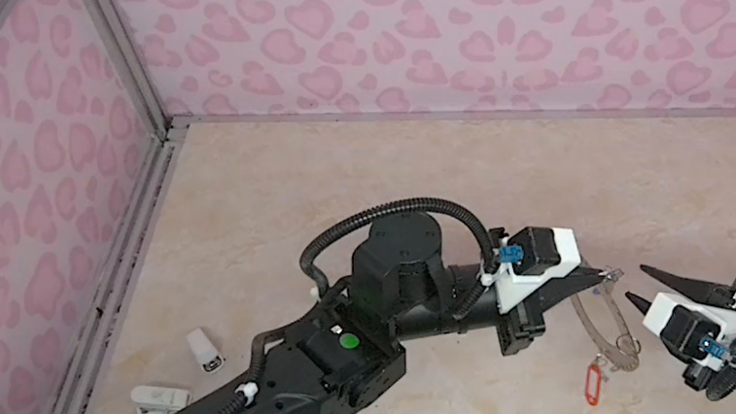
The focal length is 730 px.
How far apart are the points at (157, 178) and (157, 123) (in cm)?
10.9
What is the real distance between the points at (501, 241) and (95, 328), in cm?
69.5
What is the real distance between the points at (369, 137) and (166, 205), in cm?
33.5
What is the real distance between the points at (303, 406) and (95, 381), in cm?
58.4
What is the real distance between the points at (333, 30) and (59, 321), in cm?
57.0
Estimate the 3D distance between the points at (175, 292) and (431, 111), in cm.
50.6
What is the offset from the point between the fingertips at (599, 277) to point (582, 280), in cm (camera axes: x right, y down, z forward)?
-1.8, 0.0, -2.1
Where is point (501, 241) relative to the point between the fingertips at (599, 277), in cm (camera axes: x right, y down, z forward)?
-9.1, -3.5, -2.5
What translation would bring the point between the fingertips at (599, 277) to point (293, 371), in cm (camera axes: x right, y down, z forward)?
-25.0, 5.3, -12.5
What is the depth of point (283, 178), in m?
1.164
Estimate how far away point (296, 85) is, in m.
1.220
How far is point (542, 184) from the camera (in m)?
1.149
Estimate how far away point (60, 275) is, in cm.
100.7
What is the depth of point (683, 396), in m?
0.921
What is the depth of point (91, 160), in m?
1.081
